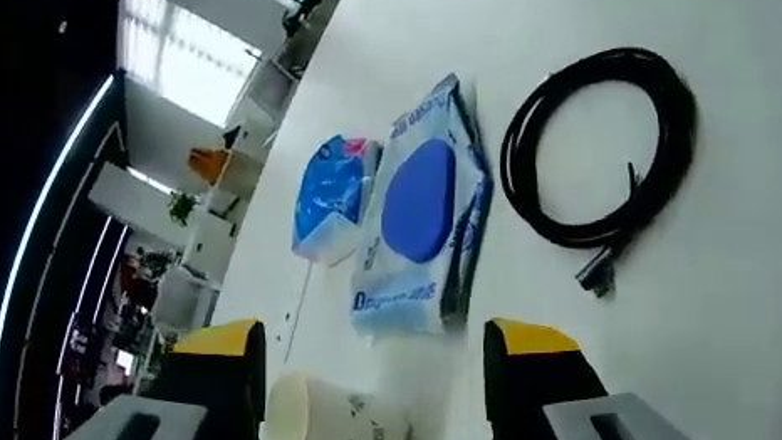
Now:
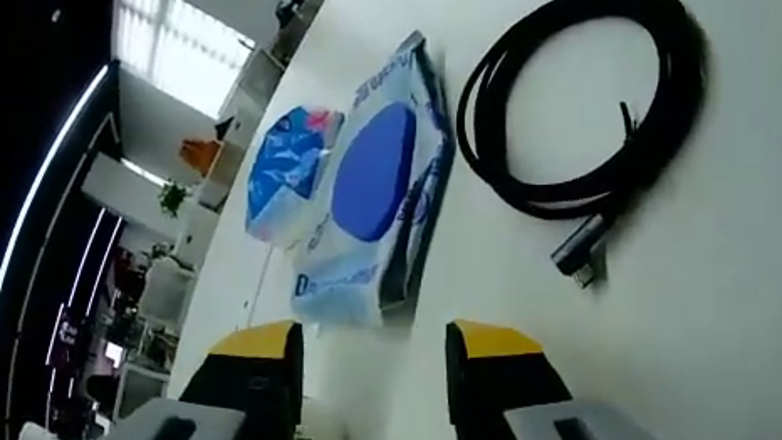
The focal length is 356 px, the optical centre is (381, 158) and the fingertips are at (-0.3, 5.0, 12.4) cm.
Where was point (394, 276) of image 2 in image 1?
[449, 293]
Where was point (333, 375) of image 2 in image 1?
[392, 378]
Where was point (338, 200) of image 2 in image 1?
[387, 226]
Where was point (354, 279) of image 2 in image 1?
[414, 296]
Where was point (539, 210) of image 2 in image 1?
[565, 242]
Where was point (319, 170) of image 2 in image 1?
[364, 196]
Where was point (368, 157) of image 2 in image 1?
[413, 188]
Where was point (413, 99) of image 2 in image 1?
[452, 138]
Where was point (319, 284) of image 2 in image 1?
[377, 300]
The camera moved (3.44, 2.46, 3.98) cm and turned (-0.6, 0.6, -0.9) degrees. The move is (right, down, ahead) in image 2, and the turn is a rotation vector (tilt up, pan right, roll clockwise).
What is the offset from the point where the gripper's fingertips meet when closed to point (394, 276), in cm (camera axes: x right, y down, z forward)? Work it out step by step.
Same point in image 1: (449, 293)
Lens distortion: too large to triangulate
Depth by eye ≈ 18.4 cm
Right of the camera ≈ 0.7 cm
Down from the camera ≈ 6.3 cm
Offset = (right, down, depth) - fingertips = (0.7, 6.3, 18.4) - (-0.3, 5.0, 12.4) = (1.0, 1.3, 6.0) cm
Would closing now pinch that exact spot? no
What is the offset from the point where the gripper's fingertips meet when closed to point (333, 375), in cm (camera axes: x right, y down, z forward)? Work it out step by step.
Same point in image 1: (392, 378)
Lens distortion: too large to triangulate
Depth by eye ≈ 20.1 cm
Right of the camera ≈ -3.2 cm
Down from the camera ≈ 14.3 cm
Offset = (right, down, depth) - fingertips = (-3.2, 14.3, 20.1) - (-0.3, 5.0, 12.4) = (-2.9, 9.3, 7.7) cm
Would closing now pinch that exact spot? no
